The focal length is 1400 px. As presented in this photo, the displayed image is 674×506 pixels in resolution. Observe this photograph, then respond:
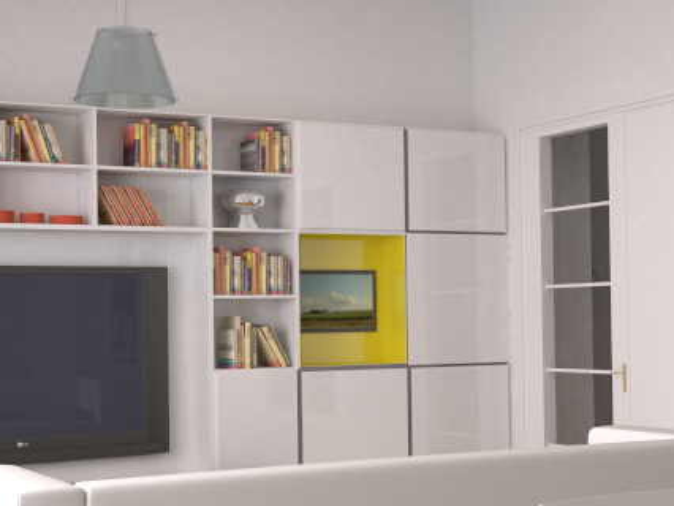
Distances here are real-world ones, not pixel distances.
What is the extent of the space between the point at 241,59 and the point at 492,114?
1.70 metres

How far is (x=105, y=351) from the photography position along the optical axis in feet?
26.2

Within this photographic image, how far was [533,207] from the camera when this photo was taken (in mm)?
8706

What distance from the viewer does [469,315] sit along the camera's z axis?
8.81 meters

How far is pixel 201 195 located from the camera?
323 inches

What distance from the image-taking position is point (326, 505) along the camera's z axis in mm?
4098

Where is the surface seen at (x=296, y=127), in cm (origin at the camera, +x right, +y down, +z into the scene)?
(-24, -74, 836)

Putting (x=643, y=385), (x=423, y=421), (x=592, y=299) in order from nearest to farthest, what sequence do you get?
(x=643, y=385), (x=423, y=421), (x=592, y=299)

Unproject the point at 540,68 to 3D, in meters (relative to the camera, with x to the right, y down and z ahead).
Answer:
(1.26, -1.14, 8.68)

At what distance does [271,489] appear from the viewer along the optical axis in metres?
4.03

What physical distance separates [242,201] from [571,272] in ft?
7.37

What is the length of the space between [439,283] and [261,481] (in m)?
4.81

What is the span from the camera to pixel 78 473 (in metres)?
7.96

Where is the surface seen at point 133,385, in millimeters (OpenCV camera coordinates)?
(-1150, 752, 8047)

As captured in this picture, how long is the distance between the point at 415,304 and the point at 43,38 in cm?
268

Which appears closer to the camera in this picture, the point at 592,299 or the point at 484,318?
the point at 484,318

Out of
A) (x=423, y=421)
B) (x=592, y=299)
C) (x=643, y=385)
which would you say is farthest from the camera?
(x=592, y=299)

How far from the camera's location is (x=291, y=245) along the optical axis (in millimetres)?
8371

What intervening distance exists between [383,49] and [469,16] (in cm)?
71

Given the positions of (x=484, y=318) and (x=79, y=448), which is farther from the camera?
(x=484, y=318)

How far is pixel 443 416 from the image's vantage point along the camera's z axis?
342 inches

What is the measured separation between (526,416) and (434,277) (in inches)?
41.4
